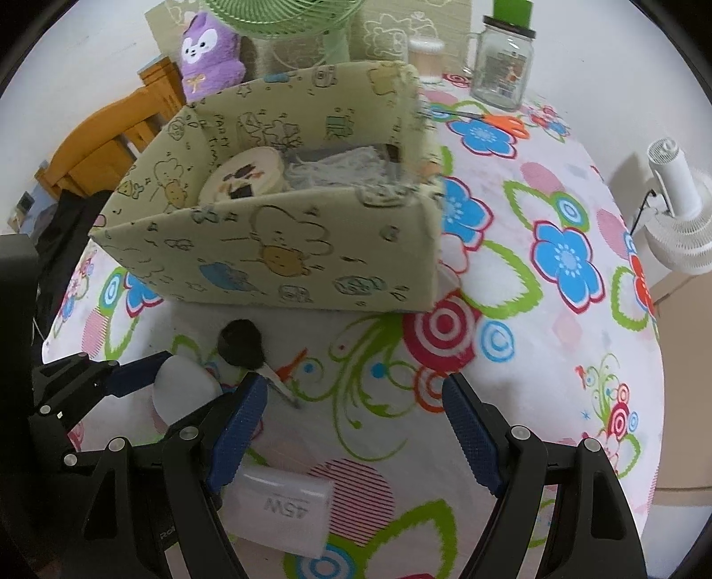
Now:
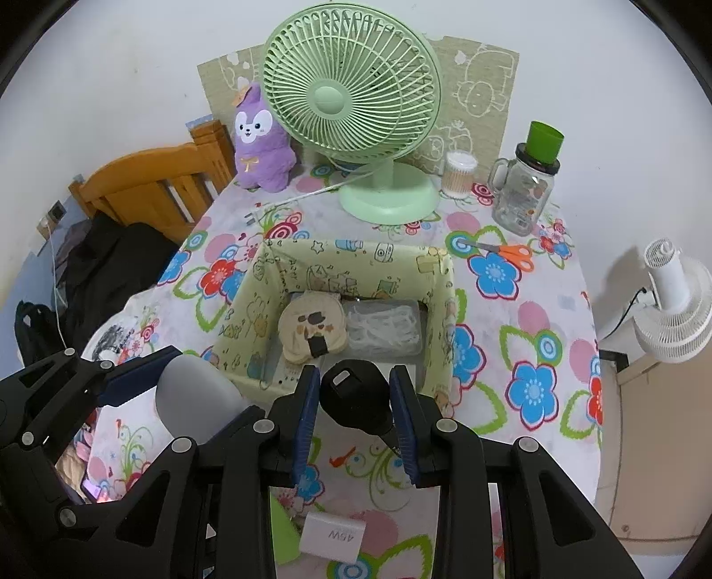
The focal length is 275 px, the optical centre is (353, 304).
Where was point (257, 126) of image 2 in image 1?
[202, 44]
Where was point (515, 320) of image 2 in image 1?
[520, 178]
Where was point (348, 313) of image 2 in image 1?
[289, 164]
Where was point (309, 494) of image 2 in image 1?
hidden
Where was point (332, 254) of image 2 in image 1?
[261, 93]
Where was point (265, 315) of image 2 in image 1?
[184, 183]
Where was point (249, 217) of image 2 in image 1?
hidden
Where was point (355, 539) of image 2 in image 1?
[311, 514]
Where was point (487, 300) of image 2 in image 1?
[478, 156]
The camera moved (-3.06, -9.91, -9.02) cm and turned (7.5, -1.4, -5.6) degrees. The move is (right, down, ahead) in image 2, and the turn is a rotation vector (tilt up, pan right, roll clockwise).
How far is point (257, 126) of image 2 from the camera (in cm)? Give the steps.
Same point in image 1: (202, 44)
Lens distortion: too large to triangulate
Estimated depth ≈ 38.8 cm
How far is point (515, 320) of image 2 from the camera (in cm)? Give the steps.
Same point in image 1: (520, 178)
Lens distortion: too large to triangulate
Estimated depth ≈ 31.0 cm
